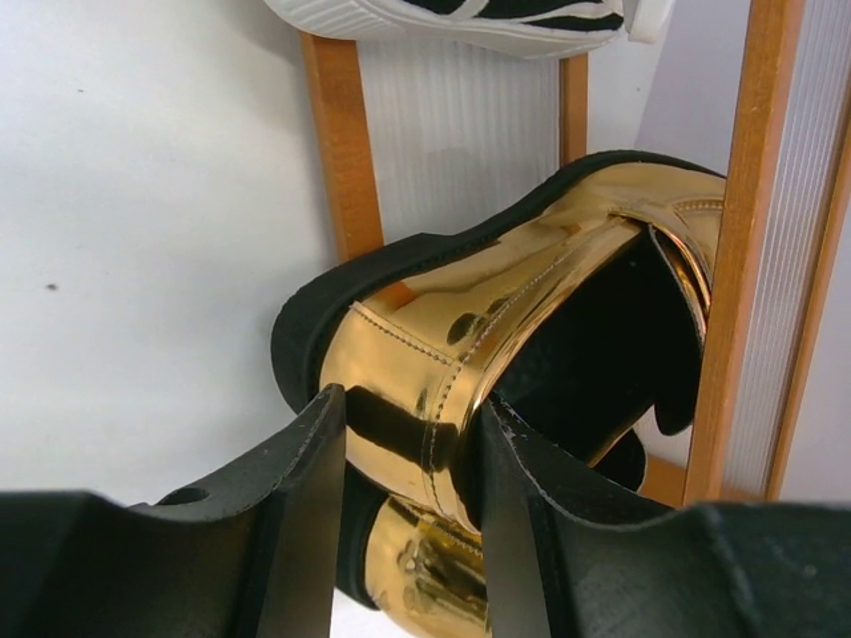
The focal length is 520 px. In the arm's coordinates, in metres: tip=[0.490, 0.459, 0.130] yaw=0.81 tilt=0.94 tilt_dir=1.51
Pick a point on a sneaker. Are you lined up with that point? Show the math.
Sneaker: pixel (515, 27)
Where the gripper would land, going straight down: (297, 343)
Offset right in the picture ≈ 0.084 m
Offset up in the picture ≈ 0.110 m
Picture right, in the arm's axes = (cos(yaw), sin(yaw)) = (cos(0.81), sin(0.81)) = (0.689, 0.724)
Picture up, in the arm's axes = (-sin(yaw), cos(yaw)) = (-0.724, 0.689)
Move = offset right × picture right + offset up × picture up = 0.084 × (0.689, 0.724) + 0.110 × (-0.724, 0.689) = (-0.022, 0.137) m
Goal = tip + move = (0.490, 0.459) + (-0.022, 0.137) = (0.468, 0.596) m
Length of the move = √((-0.022)² + 0.137²) = 0.139 m
Lined up (within 0.02 m)? 0.139 ≥ 0.02, so no
